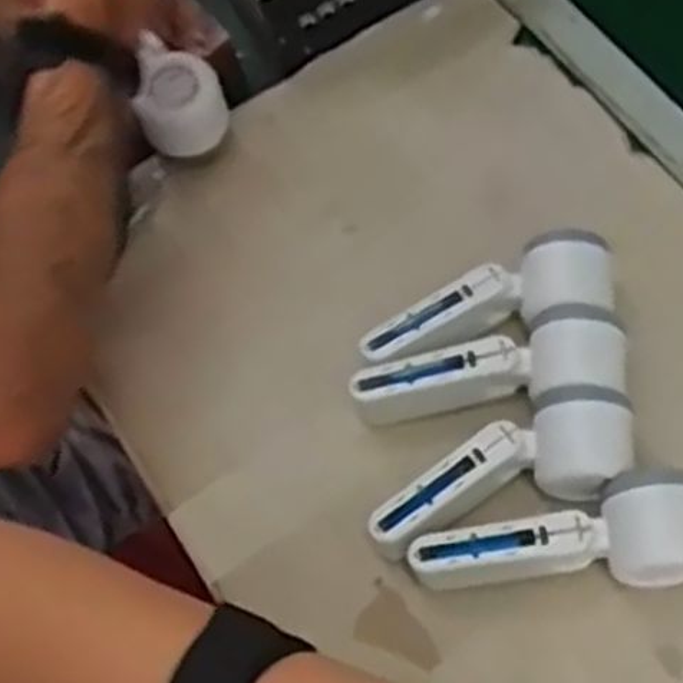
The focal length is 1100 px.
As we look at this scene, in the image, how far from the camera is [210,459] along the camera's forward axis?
0.757m

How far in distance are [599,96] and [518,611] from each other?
0.357 metres

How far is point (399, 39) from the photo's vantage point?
0.798m

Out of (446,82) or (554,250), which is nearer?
(554,250)

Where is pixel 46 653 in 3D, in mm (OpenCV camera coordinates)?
(-95, 102, 373)

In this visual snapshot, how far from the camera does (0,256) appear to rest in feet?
1.966

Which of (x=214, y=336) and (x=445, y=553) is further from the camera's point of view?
(x=214, y=336)

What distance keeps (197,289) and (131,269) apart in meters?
0.045

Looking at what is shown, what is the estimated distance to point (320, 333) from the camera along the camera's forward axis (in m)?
0.755

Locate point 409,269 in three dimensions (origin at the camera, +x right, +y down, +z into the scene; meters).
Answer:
(0.047, -0.049, 0.748)

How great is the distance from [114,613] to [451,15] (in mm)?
557

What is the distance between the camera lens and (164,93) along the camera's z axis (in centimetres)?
73.3

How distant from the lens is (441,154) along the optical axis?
75.2 cm

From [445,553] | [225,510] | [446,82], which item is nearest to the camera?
[445,553]

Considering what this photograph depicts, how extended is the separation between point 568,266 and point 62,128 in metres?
0.300

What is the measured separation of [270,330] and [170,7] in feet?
0.804

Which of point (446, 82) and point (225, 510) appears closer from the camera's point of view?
point (225, 510)

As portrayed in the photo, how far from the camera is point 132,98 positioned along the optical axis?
0.695 meters

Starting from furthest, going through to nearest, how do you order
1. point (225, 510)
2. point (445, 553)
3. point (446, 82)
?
point (446, 82)
point (225, 510)
point (445, 553)

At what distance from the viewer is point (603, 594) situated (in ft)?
2.044

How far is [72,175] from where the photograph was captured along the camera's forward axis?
62.9 centimetres

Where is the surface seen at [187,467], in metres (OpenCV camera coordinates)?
(-0.102, 0.085, 0.756)

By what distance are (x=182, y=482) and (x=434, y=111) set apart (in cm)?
30.6
